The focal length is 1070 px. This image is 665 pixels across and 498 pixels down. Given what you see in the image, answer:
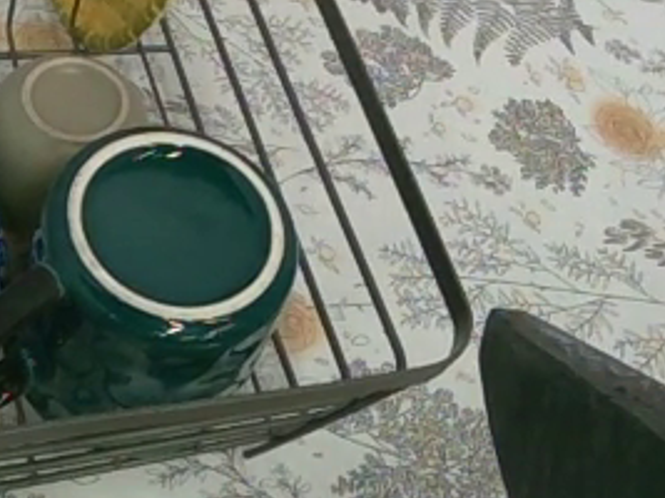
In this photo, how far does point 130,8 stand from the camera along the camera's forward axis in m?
0.432

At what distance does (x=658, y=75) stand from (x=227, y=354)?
407mm

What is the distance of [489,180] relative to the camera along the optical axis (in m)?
0.547

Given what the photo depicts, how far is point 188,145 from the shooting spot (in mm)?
344

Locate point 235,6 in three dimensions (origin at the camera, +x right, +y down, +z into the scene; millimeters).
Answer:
(-52, -126, 551)

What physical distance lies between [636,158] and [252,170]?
0.310m

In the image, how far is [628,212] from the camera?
0.572m

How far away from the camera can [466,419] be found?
467mm

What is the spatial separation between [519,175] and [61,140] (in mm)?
264

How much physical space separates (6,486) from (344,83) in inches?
10.87

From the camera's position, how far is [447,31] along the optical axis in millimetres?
598

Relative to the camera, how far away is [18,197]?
38.0cm

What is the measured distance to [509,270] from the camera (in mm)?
520

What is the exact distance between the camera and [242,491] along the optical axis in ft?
1.346

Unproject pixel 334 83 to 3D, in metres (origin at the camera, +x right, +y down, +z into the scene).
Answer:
(-0.001, -0.084, 0.545)

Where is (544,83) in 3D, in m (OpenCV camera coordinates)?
(0.113, -0.091, 0.604)
